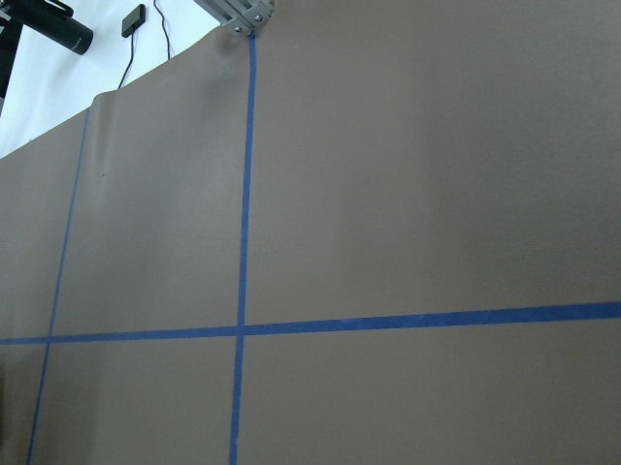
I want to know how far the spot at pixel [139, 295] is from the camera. It's 0.571 meters away.
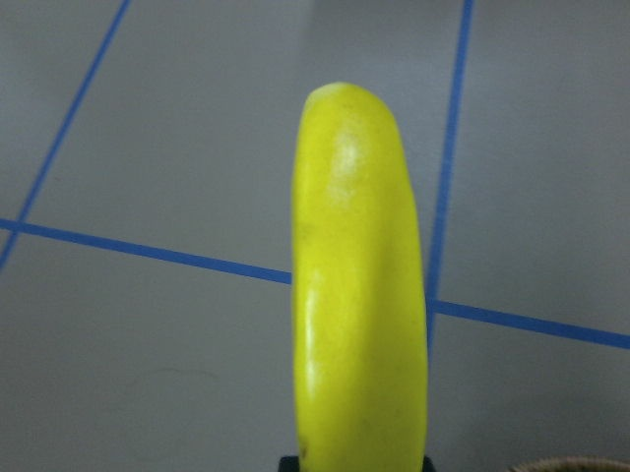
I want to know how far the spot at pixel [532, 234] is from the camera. It's 0.371 meters away.
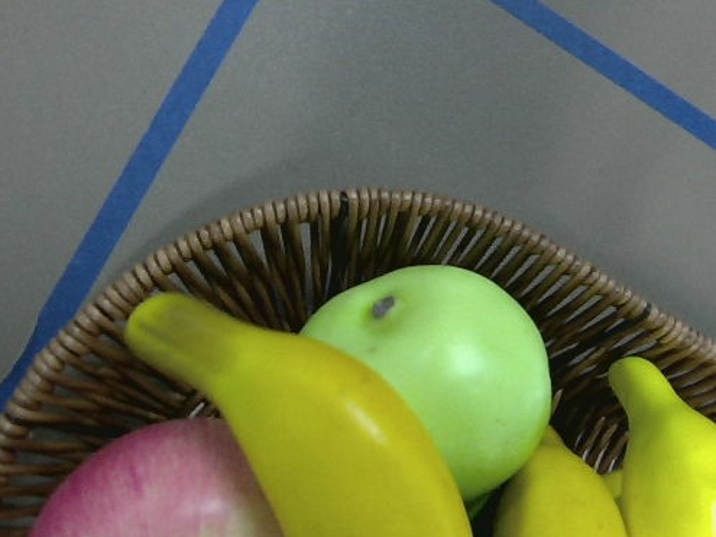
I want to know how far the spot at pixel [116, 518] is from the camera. It's 0.157 meters away.
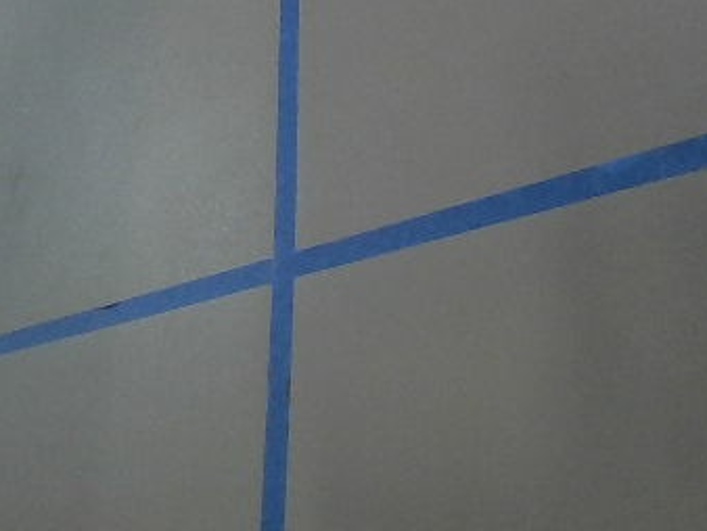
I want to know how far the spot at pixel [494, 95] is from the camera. It's 0.316 meters away.
